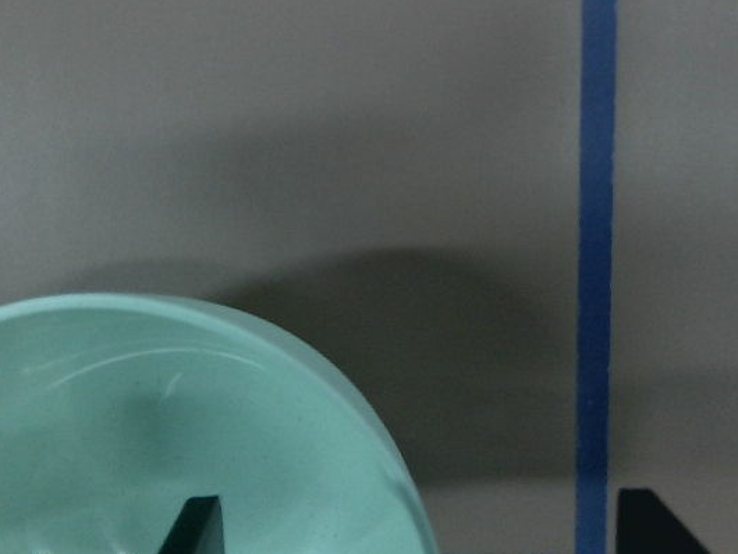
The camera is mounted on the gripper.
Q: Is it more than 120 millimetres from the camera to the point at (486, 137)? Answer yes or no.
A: Yes
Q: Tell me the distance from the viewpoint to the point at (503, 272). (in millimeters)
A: Maybe 191 millimetres.
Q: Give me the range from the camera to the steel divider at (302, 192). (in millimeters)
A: This photo doesn't show any steel divider.
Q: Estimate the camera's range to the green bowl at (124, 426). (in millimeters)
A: Somewhere near 198 millimetres.
